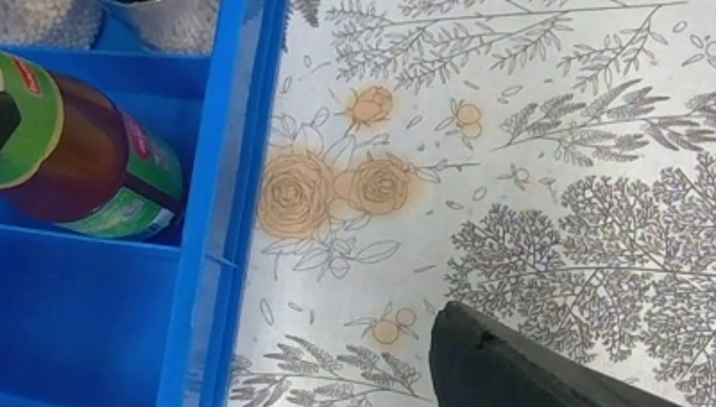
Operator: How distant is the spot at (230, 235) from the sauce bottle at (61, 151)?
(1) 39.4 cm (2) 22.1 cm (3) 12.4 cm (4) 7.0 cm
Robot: 3
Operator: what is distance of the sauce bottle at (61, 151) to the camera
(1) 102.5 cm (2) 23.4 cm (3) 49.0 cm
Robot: 2
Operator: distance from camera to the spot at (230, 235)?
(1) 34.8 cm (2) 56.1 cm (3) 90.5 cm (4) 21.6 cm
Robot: 1
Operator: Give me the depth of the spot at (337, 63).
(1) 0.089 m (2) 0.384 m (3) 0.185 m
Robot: 2
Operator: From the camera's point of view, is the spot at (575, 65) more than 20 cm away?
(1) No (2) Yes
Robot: 2
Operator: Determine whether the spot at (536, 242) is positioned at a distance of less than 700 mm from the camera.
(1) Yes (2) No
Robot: 1
